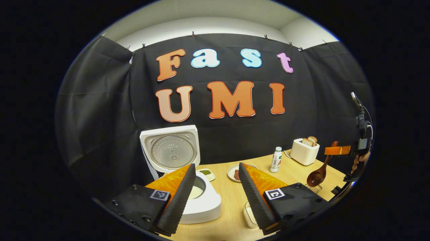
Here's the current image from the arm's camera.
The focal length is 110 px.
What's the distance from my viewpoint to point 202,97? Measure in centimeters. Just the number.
77.8
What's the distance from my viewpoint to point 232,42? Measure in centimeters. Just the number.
68.7
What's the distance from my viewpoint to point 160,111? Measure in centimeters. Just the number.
81.6
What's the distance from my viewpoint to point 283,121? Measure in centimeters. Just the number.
77.5
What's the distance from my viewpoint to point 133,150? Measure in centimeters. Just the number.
72.4
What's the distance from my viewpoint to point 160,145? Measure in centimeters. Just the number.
39.7
